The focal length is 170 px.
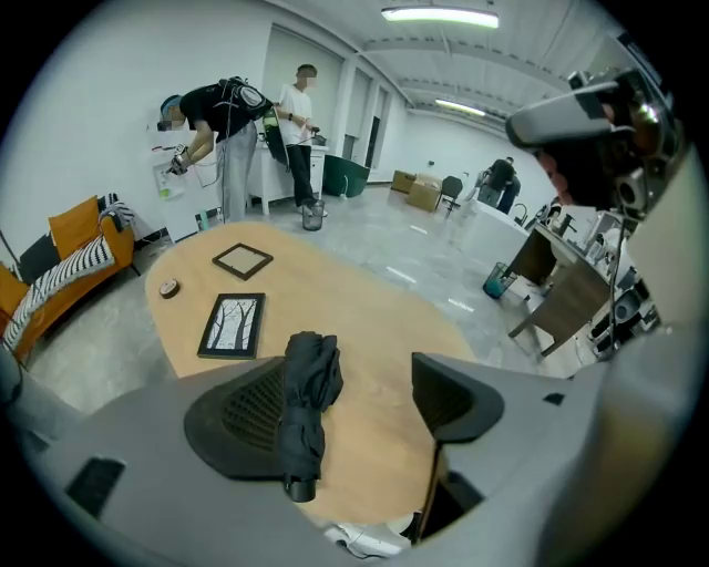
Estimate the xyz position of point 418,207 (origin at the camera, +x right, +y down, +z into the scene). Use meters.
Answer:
(1.297, -1.414, 3.006)

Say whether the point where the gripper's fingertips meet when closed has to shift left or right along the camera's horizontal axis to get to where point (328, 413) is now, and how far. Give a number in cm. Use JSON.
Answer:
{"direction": "left", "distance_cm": 4.4}

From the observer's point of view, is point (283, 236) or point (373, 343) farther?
point (283, 236)

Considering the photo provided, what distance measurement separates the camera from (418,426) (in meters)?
0.206

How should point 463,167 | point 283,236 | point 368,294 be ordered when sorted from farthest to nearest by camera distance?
1. point 463,167
2. point 283,236
3. point 368,294

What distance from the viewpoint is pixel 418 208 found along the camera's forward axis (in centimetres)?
292.8

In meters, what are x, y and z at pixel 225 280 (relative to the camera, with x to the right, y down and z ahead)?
(-0.326, 0.004, 0.368)

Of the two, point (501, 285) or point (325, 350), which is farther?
point (501, 285)

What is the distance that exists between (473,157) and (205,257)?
570.5 centimetres

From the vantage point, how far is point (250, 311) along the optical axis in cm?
31.2

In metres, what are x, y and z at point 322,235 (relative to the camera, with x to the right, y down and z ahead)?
(-0.272, -0.409, 1.503)

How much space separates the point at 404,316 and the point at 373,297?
0.090 metres

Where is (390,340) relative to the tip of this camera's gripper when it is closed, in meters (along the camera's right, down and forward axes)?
(0.071, 0.074, 0.218)

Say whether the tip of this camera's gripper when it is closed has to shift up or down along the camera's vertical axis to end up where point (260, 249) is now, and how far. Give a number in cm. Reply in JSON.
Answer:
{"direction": "up", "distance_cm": 14.8}

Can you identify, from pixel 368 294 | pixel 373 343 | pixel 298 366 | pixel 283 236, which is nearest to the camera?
pixel 298 366

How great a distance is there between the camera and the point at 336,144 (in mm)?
2548

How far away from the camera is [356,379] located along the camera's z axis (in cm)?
25.9

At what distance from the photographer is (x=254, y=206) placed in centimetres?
182.6

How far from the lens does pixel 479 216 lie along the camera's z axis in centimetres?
151.1

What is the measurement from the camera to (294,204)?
203.1 centimetres

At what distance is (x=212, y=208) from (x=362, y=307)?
2.101 meters

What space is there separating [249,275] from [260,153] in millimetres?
1606

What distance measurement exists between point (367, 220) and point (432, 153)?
4054 mm

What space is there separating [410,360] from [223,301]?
16.35 inches

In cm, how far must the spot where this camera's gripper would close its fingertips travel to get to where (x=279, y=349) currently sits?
22.9

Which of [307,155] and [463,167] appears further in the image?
[463,167]

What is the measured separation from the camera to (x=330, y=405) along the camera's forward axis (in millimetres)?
219
